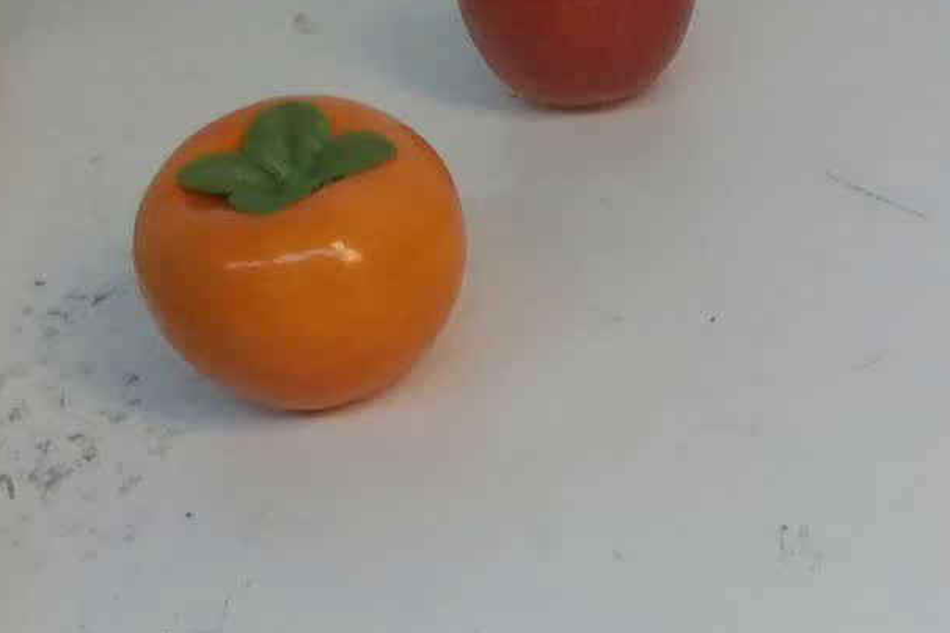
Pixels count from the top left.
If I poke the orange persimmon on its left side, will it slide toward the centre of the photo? Yes
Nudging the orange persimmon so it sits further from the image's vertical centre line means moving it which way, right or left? Left
